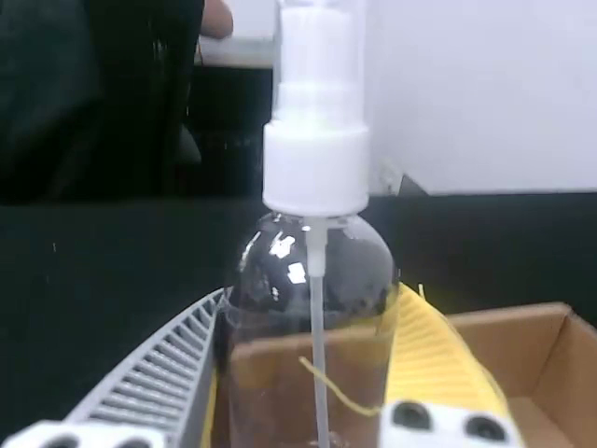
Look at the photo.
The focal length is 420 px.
Q1. How far is it from point 107,239 over to the capped bottle at 312,281? Use cm. No need to be exact. Answer in JSON.
A1. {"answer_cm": 26}

Q2. For the capped bottle at 312,281 and point 159,273, whose distance to the camera is larger? Answer in JSON.
A2. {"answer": "point 159,273"}

Q3. If you stretched a string from point 445,39 straight to point 575,119, how long would it be? Use cm. No need to be exact. Answer in JSON.
A3. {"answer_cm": 43}

Q4. Determine the distance from point 328,101 to point 159,273. Use cm. No need to be exact. Answer in JSON.
A4. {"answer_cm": 23}

Q5. Which is nearer in depth, point 575,119 or point 328,101? Answer in JSON.
A5. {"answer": "point 328,101"}

